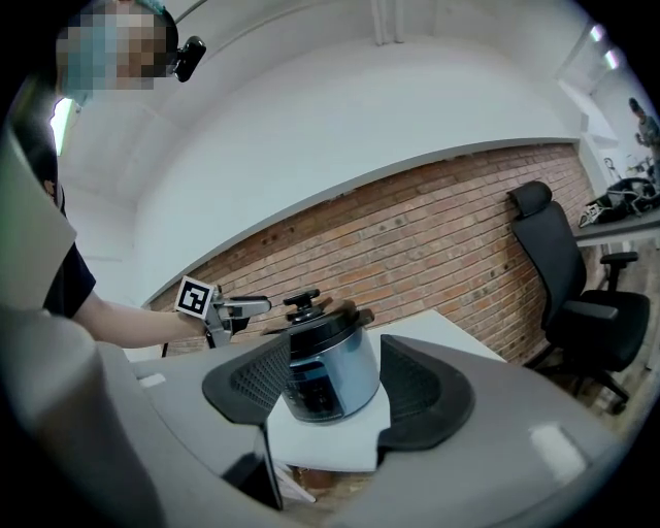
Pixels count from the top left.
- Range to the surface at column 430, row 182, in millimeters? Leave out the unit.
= 684
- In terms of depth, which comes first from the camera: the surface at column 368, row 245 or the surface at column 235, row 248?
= surface at column 368, row 245
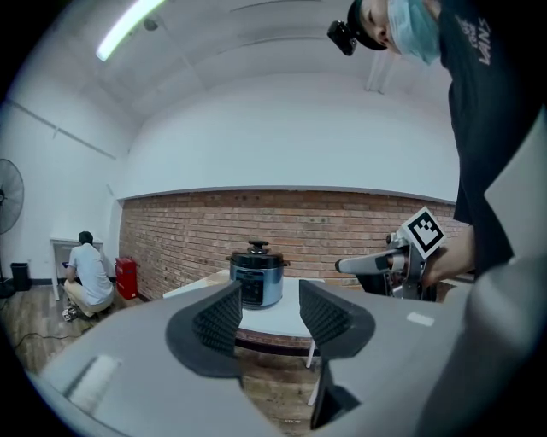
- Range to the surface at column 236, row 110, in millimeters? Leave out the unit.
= 1148
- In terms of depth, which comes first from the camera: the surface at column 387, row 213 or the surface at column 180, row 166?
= surface at column 387, row 213
